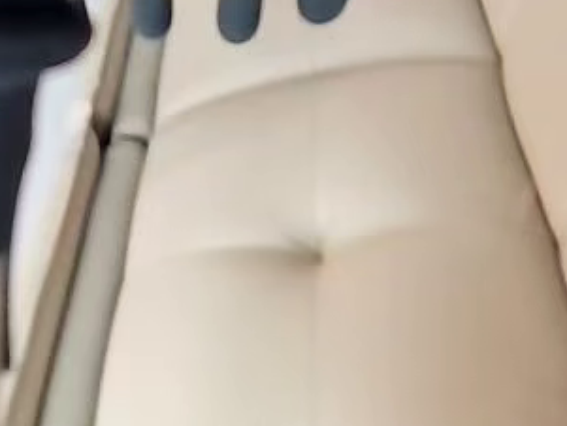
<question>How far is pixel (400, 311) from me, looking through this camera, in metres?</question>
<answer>0.461</answer>
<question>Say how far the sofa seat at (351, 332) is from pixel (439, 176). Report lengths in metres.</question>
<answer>0.162</answer>
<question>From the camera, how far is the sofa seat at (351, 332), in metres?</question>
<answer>0.460</answer>
